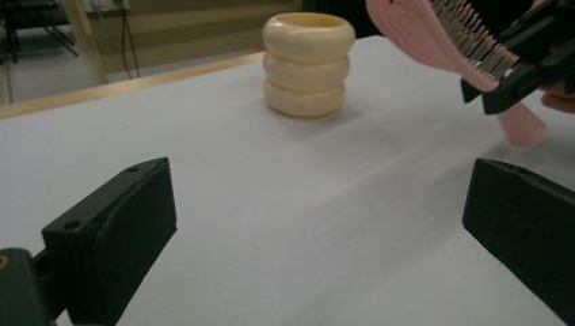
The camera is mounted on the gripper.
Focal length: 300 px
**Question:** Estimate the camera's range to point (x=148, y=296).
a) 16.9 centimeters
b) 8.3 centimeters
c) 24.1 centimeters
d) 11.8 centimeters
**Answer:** a) 16.9 centimeters

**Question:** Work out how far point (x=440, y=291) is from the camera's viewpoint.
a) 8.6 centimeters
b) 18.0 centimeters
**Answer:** b) 18.0 centimeters

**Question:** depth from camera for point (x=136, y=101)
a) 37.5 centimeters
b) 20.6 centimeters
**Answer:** a) 37.5 centimeters

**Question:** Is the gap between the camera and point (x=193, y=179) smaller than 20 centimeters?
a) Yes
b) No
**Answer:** b) No

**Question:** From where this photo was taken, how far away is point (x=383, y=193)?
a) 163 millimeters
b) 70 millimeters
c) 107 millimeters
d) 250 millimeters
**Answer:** d) 250 millimeters

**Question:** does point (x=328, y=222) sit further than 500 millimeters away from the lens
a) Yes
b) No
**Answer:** b) No

